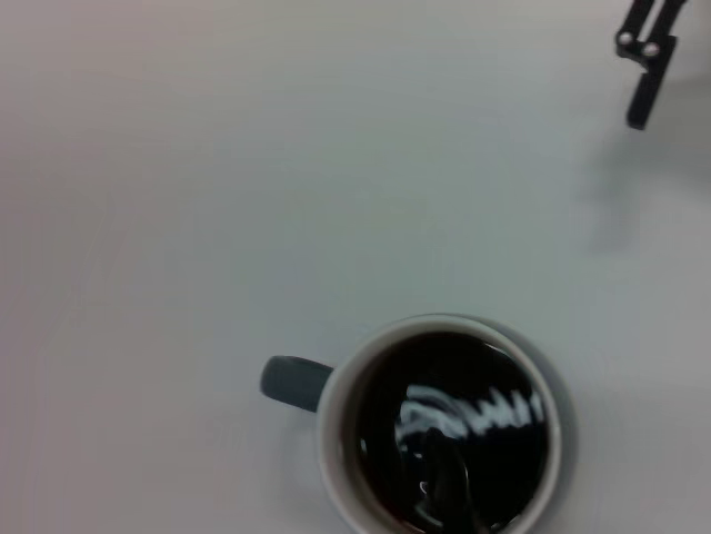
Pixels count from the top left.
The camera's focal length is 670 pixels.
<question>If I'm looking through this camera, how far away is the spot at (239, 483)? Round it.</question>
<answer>It's 33 cm away.</answer>
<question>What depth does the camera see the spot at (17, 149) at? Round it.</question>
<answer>Approximately 40 cm.</answer>
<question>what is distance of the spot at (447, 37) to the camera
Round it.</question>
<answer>34 cm from the camera.</answer>
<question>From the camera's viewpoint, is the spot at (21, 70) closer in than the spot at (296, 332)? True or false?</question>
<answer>false</answer>
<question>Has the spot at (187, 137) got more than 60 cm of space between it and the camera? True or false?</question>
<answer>false</answer>
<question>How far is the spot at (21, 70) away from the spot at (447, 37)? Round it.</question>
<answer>Straight line: 26 cm.</answer>
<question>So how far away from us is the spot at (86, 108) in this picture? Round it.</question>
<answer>Maybe 40 cm.</answer>
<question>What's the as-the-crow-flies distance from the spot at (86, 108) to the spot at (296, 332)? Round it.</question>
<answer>I'd say 19 cm.</answer>
